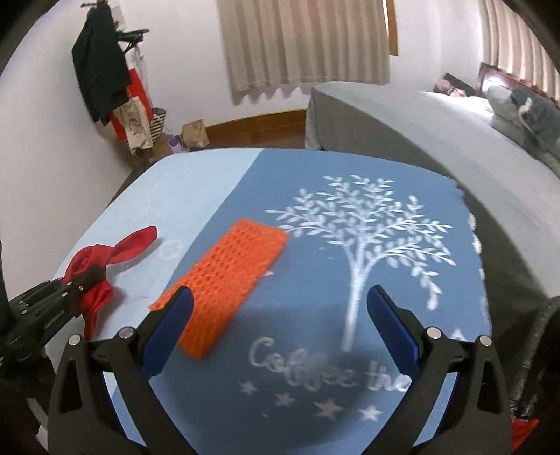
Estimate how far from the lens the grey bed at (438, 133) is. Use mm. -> The depth is 513 millimetres.
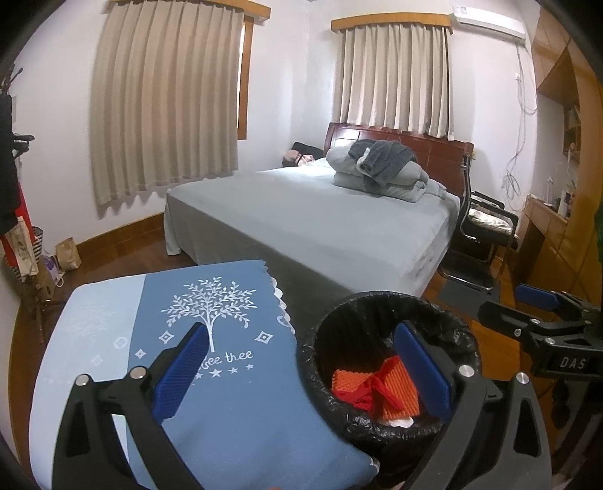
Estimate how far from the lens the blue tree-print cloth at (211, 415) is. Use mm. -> The depth is 250 millimetres.
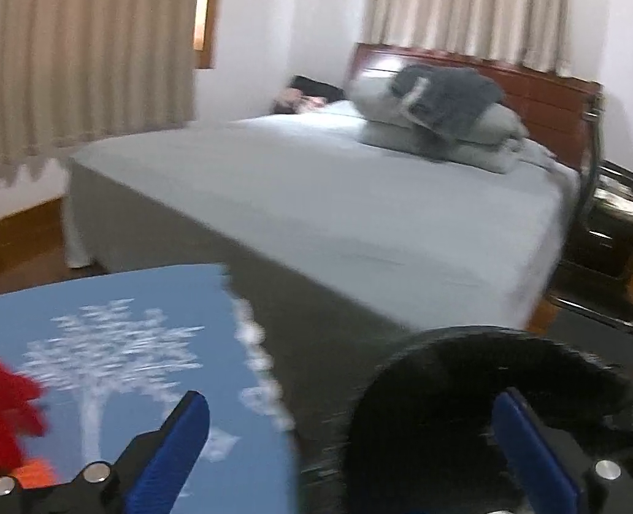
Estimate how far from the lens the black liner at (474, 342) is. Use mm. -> The depth is 336 millimetres.
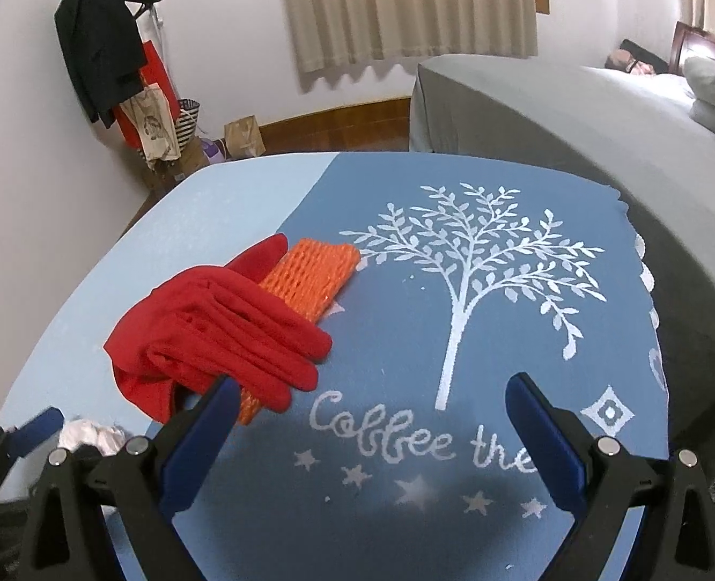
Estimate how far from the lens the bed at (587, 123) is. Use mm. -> The depth is 516 millimetres.
